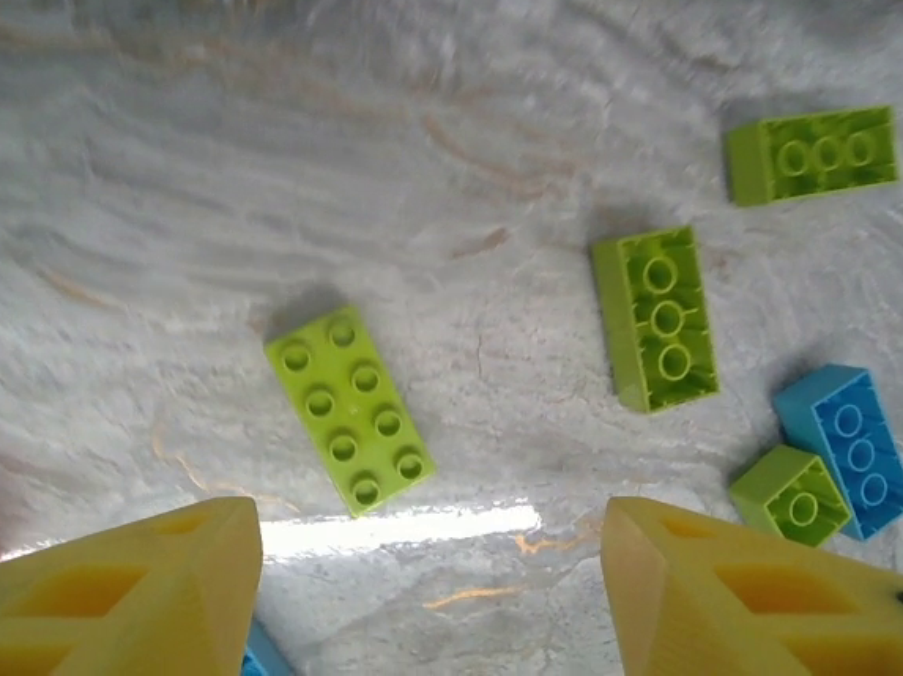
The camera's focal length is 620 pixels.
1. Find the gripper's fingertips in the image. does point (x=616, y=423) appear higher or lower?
higher
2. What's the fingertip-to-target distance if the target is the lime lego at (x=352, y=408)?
10.6 cm
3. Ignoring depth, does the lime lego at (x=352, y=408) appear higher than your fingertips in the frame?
yes
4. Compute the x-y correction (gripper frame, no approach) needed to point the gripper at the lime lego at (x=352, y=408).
2.5 cm to the left, then 4.5 cm down
